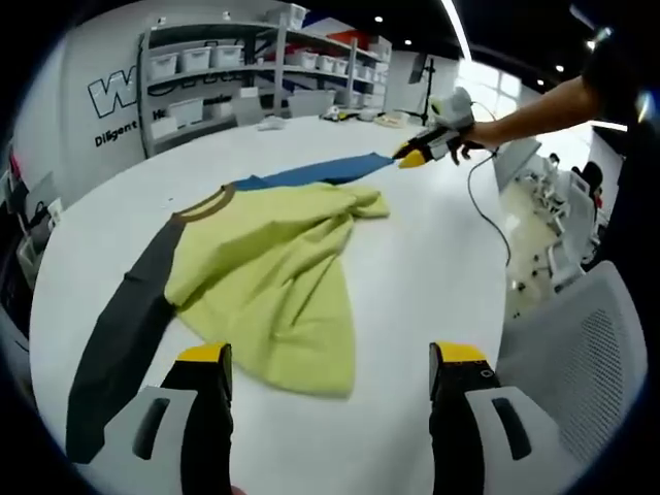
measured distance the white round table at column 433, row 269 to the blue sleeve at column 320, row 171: 33.1cm
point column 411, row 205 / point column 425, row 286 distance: 19.8cm
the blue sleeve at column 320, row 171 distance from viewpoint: 47.4cm
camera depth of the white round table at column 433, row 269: 26.5cm
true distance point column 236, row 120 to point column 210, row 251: 203.8cm
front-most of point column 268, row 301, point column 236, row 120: point column 268, row 301
